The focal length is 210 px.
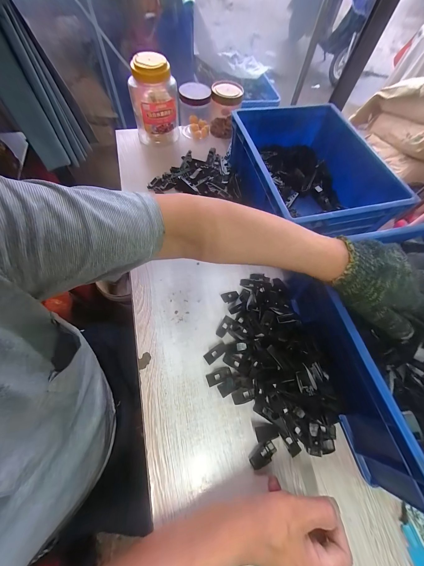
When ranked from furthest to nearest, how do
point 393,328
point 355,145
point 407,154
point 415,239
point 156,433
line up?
point 407,154 > point 355,145 > point 415,239 > point 156,433 > point 393,328

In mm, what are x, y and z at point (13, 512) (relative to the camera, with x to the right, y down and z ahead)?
(-185, 214, 198)

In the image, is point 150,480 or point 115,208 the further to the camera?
point 150,480

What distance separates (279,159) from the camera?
0.535 meters

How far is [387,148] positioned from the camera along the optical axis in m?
1.710

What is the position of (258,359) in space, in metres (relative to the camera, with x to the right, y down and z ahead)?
(0.078, 0.128, 0.352)

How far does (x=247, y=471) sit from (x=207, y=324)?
0.715 ft

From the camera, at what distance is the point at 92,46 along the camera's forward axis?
592 millimetres

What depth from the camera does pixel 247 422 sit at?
12.82 inches

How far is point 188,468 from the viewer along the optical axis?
29.5 centimetres

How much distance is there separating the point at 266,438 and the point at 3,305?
35.6 centimetres

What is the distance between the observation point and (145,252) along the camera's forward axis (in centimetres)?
23.3

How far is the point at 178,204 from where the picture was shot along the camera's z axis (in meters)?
0.249

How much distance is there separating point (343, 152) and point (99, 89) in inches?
32.51

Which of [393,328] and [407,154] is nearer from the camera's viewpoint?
[393,328]

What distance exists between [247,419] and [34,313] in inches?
12.51

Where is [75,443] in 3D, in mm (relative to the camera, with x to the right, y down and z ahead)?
(-186, 218, 287)

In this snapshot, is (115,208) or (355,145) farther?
(355,145)

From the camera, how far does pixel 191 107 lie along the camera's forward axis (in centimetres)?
55.6

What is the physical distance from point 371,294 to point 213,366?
25.2 centimetres

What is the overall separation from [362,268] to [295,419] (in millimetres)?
245

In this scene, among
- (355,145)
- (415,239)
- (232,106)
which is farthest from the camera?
(232,106)

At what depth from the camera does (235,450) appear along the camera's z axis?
308 millimetres
